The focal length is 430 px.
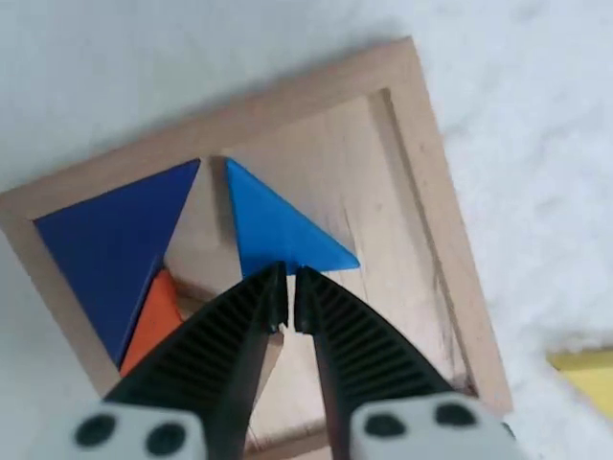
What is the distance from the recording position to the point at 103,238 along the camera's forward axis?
13.8 centimetres

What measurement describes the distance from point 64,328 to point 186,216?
56mm

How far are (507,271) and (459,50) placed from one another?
74 mm

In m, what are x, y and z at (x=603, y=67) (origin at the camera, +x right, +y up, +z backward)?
(0.095, 0.049, -0.137)

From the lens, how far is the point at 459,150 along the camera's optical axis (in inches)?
5.51

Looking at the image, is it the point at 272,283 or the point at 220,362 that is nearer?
the point at 220,362

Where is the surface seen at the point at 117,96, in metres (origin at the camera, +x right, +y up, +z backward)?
(-0.055, 0.039, -0.132)

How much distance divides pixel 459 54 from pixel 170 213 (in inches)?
4.02

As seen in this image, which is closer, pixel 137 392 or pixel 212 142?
pixel 137 392

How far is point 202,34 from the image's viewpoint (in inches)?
5.10

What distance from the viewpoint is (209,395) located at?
85mm

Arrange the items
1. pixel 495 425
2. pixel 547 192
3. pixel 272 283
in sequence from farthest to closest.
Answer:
pixel 547 192
pixel 272 283
pixel 495 425

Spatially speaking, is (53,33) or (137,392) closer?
(137,392)

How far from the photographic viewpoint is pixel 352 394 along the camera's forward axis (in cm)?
8.6

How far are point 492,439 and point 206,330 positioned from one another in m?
0.062

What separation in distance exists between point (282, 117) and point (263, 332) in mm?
64

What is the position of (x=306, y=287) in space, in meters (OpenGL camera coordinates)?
(0.002, -0.018, -0.121)

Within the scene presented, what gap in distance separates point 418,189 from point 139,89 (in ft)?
0.299

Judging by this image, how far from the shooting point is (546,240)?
147mm

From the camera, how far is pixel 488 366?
15.4cm

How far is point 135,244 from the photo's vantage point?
13.8 centimetres

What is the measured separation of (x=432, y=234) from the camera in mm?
143

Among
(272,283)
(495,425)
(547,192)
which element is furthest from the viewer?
(547,192)
